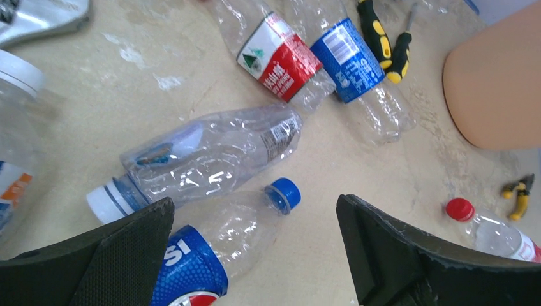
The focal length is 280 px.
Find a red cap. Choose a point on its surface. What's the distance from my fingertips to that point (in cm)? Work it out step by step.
Where the fingertips would meet: pixel (260, 199), depth: about 14.8 cm
Red cap: pixel (459, 208), depth: about 38.5 cm
Forward = object depth - fingertip depth = 38.5 - 14.8 = 23.7 cm
Right of the fingertips: about 26.9 cm
Down from the fingertips: about 5.3 cm
Straight-line distance = sqrt(forward^2 + right^2 + down^2) = sqrt(23.7^2 + 26.9^2 + 5.3^2) = 36.2 cm
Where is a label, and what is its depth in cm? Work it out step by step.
Location: (277, 57)
Edges: (252, 33), (304, 83)
Size in pixels = sqrt((304 - 252)^2 + (83 - 33)^2) = 72 px
True size: about 6.3 cm
Depth = focal length * true size / size in pixels = 280 * 6.3 / 72 = 24.5 cm
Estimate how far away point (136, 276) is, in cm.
10.2
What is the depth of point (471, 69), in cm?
42.4
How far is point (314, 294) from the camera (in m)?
0.281
